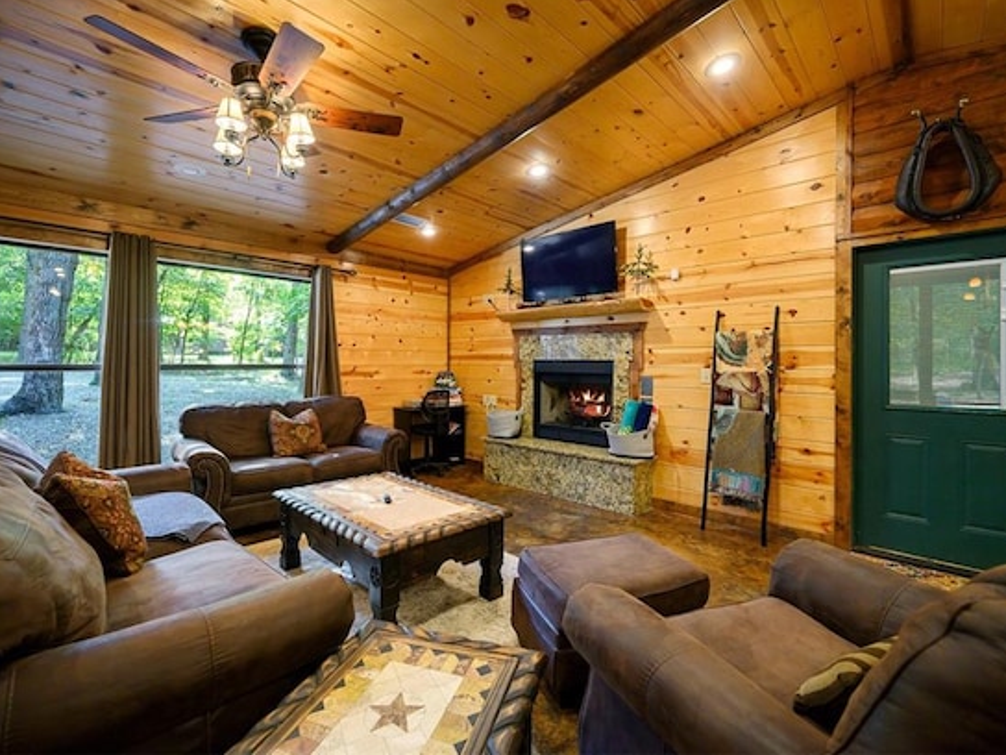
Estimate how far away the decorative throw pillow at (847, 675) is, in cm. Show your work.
Endpoints: (892, 636), (825, 729)
True size ≈ 21.0 cm
Size in the image = √((892 - 825)² + (729 - 636)²) = 115 px
Focal length ≈ 480 px
Depth = focal length · true size / size in the image = 480 · 21.0 / 115 = 87.7 cm
